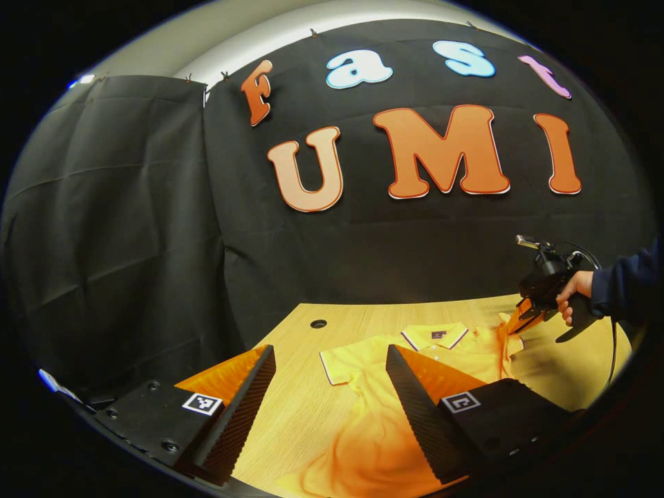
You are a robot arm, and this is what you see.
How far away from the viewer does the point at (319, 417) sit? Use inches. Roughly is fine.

The camera sees the point at (319, 417) at a depth of 12 in.

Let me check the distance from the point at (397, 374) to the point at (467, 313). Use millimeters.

Straight-line distance, the point at (397, 374) to the point at (467, 313): 612 mm.

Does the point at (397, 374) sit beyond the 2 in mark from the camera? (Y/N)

Y.

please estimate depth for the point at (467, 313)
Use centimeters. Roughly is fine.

From the lens, the point at (467, 313) is about 58 cm away.

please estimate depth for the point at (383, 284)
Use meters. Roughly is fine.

The range from the camera to the point at (383, 284) is 0.77 m.

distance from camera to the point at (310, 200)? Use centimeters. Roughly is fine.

The estimated depth of the point at (310, 200) from the camera is 75 cm.

